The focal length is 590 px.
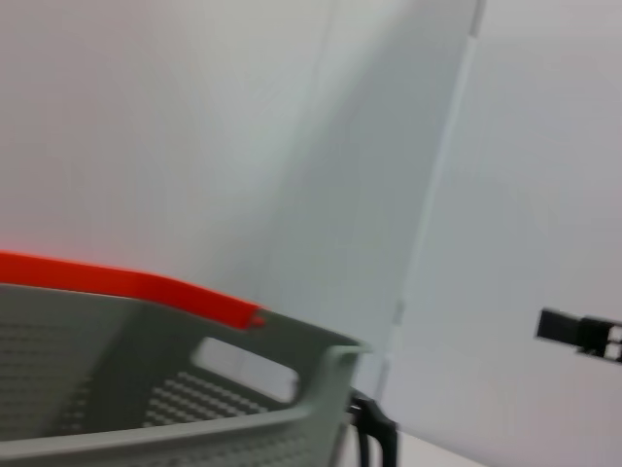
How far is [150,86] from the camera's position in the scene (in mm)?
513

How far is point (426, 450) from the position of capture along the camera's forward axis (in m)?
0.889

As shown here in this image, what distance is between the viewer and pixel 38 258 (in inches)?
18.18

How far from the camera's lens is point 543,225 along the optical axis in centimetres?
88.8

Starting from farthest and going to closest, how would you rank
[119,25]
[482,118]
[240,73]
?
1. [482,118]
2. [240,73]
3. [119,25]

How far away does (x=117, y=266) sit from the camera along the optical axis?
52.7 centimetres

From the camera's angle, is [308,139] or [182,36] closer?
[182,36]

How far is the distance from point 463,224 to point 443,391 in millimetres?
266

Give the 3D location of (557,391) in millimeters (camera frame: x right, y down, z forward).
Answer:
(361, 220, 854)

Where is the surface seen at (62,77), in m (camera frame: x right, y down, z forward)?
(-0.182, -0.121, 0.451)

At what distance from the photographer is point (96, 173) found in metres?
0.492

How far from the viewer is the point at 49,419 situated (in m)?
0.482

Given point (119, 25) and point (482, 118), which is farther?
point (482, 118)

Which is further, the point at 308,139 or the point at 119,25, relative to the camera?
the point at 308,139

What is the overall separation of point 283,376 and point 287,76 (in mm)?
372

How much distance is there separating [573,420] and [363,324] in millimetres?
320

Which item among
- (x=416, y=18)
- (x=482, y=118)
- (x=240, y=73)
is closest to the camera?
(x=240, y=73)

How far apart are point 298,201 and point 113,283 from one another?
26.7 cm

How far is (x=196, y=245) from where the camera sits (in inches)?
23.47

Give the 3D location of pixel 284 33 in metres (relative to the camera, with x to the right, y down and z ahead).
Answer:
(-0.022, -0.216, 0.629)

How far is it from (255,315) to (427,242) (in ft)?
1.809

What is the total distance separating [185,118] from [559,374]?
2.107 ft

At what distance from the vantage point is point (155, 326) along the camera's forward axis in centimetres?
52.3
